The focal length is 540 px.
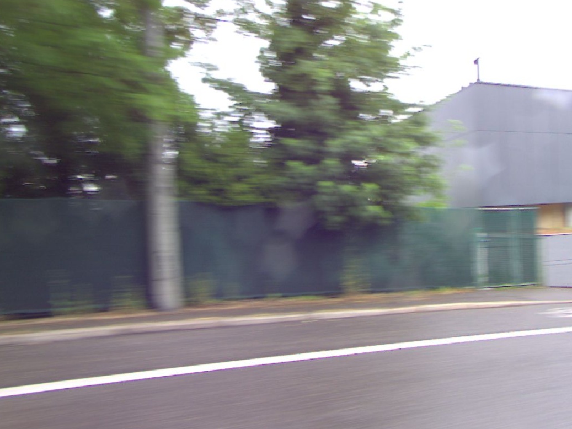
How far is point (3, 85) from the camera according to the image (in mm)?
12135

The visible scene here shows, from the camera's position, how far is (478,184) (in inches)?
616

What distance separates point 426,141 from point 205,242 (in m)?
4.78

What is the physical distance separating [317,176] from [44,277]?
16.0ft

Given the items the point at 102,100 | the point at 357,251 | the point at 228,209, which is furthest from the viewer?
the point at 357,251

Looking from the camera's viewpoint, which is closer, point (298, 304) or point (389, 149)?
point (298, 304)

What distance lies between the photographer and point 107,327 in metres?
7.29

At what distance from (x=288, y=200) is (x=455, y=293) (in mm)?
3909

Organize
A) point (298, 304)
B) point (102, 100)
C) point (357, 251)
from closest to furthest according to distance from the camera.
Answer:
point (102, 100)
point (298, 304)
point (357, 251)

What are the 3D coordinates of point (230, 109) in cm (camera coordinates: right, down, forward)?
(-124, -224, 1223)

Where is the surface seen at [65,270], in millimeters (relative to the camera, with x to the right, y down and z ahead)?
(-3452, 847, 8584)

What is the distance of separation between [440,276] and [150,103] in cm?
714

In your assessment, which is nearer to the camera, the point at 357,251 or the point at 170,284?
the point at 170,284

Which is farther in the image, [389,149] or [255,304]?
[389,149]

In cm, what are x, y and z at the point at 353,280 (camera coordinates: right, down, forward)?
(137, 128, 1090)

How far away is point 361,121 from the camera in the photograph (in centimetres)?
1047

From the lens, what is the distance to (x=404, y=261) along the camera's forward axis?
11436 mm

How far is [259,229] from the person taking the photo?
1010cm

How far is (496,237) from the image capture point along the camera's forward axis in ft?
40.5

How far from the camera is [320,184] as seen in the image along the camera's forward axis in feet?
31.5

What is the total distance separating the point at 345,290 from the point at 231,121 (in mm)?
3868

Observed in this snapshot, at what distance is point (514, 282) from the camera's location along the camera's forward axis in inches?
496

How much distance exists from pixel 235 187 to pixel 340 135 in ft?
6.86
